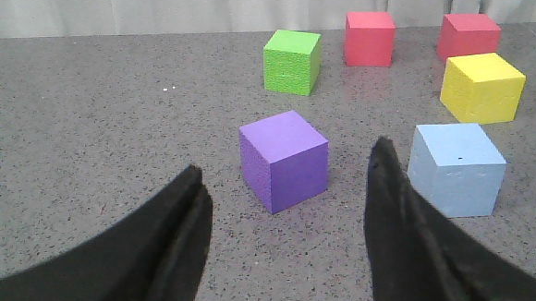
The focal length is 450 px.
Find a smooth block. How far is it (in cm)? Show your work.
Pixel: (483, 86)
Opposite edges: (483, 54), (483, 123)
Apparent span = 123 - 54 = 69 px
True span ≈ 8.1 cm
Distance = focal length * true span / apparent span = 450 * 8.1 / 69 = 52.8 cm
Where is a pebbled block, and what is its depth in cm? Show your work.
Pixel: (292, 58)
Opposite edges: (288, 92), (294, 31)
Apparent span = sqrt((294 - 288)^2 + (92 - 31)^2) = 61 px
True span ≈ 8.0 cm
Distance = focal length * true span / apparent span = 450 * 8.0 / 61 = 59.0 cm
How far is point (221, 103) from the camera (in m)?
0.561
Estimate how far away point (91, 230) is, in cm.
38.8
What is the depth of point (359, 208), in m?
0.411
